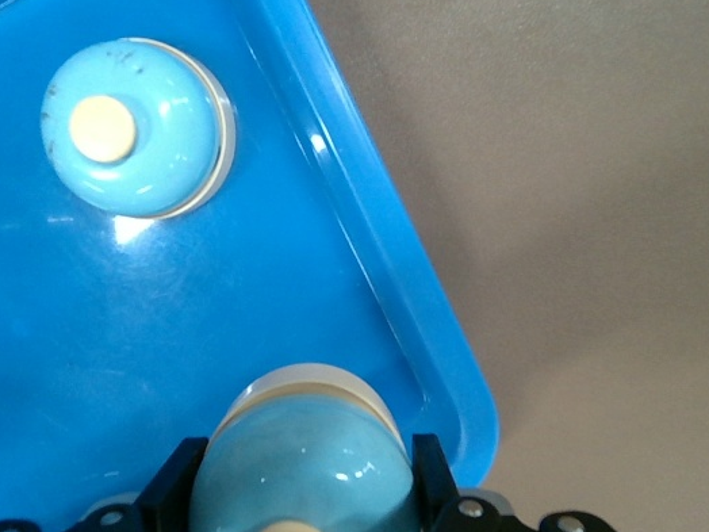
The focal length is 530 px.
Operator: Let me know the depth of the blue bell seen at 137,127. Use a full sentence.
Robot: The blue bell seen at 137,127 appears at a camera distance of 15.5 cm.
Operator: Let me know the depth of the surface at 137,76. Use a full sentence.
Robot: The surface at 137,76 appears at a camera distance of 15.6 cm.
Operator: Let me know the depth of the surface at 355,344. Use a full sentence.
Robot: The surface at 355,344 appears at a camera distance of 21.0 cm.
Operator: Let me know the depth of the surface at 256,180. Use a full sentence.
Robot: The surface at 256,180 appears at a camera distance of 19.9 cm.
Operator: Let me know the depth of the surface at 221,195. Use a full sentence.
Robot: The surface at 221,195 appears at a camera distance of 20.0 cm.
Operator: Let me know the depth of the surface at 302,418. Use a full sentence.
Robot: The surface at 302,418 appears at a camera distance of 12.5 cm.
